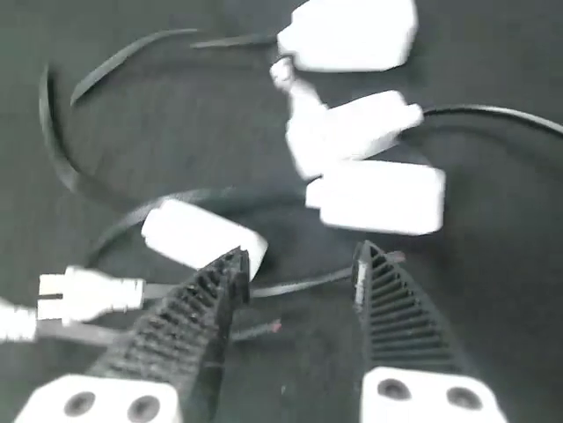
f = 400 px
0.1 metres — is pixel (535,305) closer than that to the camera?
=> No
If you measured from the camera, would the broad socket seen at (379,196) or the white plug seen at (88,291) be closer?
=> The broad socket, I think.
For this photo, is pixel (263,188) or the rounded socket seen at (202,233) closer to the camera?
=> The rounded socket seen at (202,233) is nearer.
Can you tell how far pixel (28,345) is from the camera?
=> That's 0.206 metres.
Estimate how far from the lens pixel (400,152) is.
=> Estimated at 0.197 metres.
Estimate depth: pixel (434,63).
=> Around 0.201 metres.
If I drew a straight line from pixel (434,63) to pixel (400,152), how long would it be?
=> Approximately 0.049 metres.
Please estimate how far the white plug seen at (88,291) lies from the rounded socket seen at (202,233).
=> Best guess: 0.074 metres.
